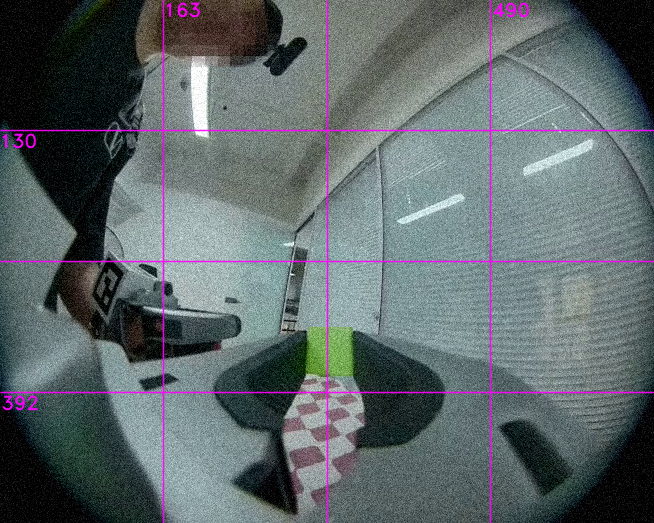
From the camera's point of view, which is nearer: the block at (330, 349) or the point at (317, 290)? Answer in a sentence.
For the block at (330, 349) versus the point at (317, 290), closer to the camera is the block at (330, 349).
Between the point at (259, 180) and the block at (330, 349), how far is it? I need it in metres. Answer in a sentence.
The vector from the block at (330, 349) to the point at (259, 180) has a length of 3.47 m.
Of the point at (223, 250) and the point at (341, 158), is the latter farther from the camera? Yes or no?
No.
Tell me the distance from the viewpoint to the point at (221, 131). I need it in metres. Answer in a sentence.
The point at (221, 131) lies at roughly 1.93 m from the camera.
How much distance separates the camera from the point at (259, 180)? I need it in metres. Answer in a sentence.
Along the camera's viewing axis, the point at (259, 180) is 2.82 m out.
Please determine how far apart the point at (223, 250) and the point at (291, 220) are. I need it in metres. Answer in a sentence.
A string stretched from the point at (223, 250) to the point at (291, 220) would measure 1.41 m.
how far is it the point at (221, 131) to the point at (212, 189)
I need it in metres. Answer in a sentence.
As the crow flies, the point at (221, 131) to the point at (212, 189) is 1.07 m.
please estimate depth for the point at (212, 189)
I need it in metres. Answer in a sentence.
The distance between the lens and the point at (212, 189) is 2.30 m.
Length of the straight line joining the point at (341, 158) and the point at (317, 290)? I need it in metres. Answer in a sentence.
A string stretched from the point at (341, 158) to the point at (317, 290) would measure 1.55 m.
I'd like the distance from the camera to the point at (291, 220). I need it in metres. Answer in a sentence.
The photo places the point at (291, 220) at a depth of 3.01 m.
